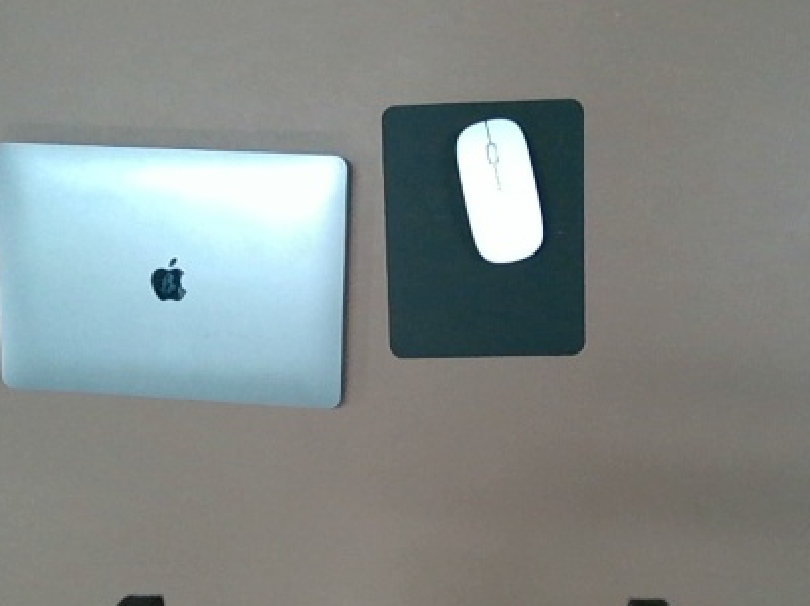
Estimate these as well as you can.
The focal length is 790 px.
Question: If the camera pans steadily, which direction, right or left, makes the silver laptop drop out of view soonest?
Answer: right

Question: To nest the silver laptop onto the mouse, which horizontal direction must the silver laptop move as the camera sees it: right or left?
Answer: right

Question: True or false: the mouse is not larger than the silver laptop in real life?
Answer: true

